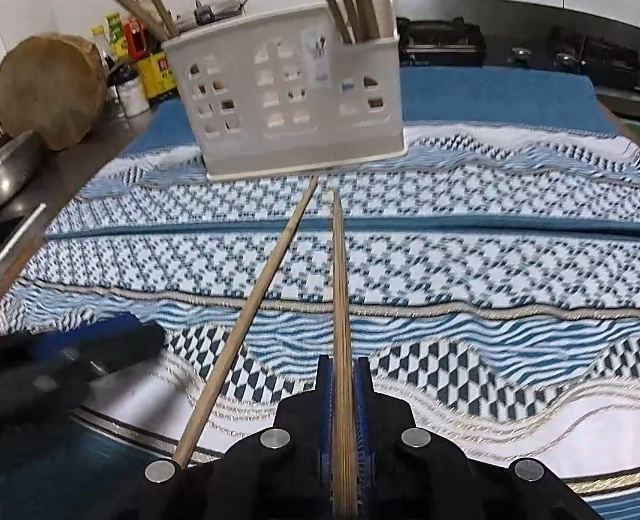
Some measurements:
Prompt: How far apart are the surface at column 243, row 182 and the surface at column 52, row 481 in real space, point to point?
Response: Just about 28.6 centimetres.

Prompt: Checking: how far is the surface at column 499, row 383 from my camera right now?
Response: 15.5 centimetres.

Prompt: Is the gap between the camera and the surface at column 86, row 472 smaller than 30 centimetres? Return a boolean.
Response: true

